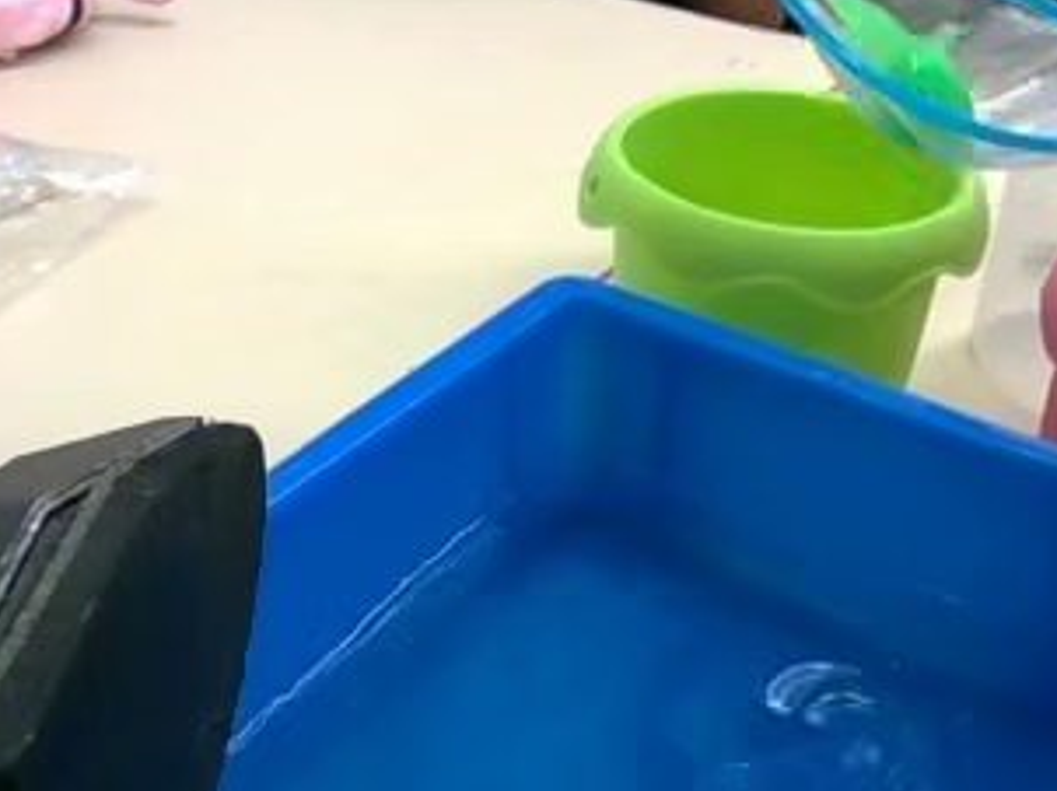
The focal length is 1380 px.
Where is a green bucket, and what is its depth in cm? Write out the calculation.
Location: (757, 243)
Opposite edges: (600, 144), (962, 275)
Apparent size = sqrt((962 - 600)^2 + (275 - 144)^2) = 385 px
Actual size ≈ 10.8 cm
Depth = focal length * actual size / apparent size = 1380 * 10.8 / 385 = 38.7 cm
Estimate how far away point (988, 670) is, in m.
0.329
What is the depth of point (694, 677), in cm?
34.7
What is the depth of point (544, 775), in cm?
31.2
